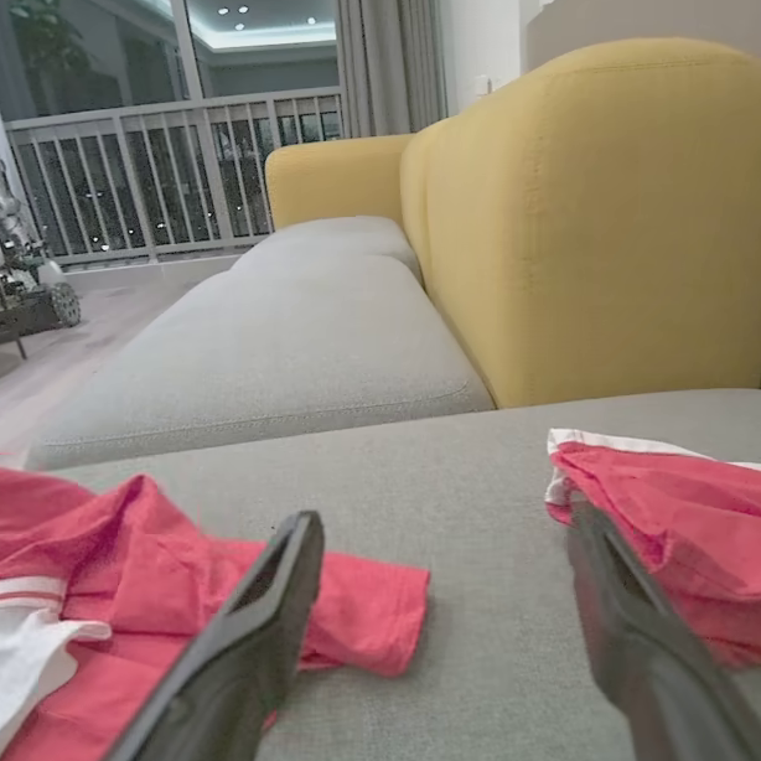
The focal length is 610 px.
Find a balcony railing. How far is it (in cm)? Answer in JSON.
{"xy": [140, 172], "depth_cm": 361.1}
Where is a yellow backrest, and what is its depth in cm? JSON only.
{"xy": [598, 187], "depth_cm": 59.6}
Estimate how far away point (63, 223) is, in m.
3.69
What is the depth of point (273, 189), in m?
2.66
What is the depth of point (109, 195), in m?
3.65
